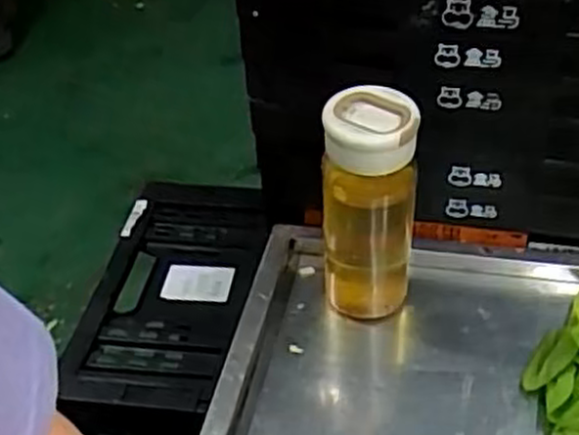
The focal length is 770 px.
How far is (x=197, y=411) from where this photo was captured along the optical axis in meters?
0.875

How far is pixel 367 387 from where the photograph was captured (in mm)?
624

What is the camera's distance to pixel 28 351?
1.162ft

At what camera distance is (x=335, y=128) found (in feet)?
1.781

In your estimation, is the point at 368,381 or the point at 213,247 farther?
the point at 213,247

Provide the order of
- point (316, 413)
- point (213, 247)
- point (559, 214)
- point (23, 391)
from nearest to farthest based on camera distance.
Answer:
point (23, 391) → point (316, 413) → point (559, 214) → point (213, 247)

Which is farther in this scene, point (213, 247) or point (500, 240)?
point (213, 247)

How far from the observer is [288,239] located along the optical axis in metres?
0.729

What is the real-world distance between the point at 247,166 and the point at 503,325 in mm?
1574

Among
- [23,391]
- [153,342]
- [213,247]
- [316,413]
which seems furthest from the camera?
[213,247]

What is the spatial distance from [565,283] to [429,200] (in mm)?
150

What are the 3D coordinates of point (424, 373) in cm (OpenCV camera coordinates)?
(11.3, 13.0, 63.1)

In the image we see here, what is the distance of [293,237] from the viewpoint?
2.395 feet

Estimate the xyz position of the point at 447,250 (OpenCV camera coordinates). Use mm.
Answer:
(147, 31, 702)

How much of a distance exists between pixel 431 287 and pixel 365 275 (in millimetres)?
93

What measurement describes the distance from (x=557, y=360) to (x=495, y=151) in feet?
0.593

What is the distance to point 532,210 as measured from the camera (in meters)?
0.678

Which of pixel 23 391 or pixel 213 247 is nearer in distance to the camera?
pixel 23 391

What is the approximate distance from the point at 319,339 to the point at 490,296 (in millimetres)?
176

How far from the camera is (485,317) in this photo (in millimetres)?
672

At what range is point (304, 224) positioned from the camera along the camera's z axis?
29.18 inches

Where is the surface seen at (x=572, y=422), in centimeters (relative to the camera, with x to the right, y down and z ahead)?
(20.7, 15.0, 54.6)

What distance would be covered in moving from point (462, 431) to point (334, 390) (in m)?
0.107
